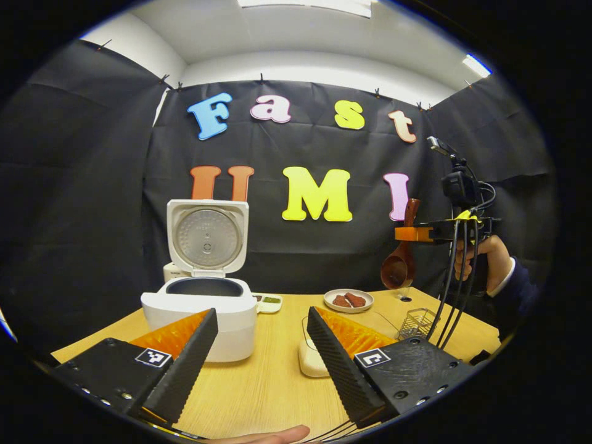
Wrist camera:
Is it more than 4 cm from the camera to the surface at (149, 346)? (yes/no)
yes
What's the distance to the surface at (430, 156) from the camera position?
Depth: 107.6 cm.
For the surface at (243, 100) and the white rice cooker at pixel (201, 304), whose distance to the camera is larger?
The surface at (243, 100).
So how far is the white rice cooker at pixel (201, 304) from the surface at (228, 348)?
That's roughly 12.1 cm.
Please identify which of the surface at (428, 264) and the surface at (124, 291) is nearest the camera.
The surface at (124, 291) sits closer.
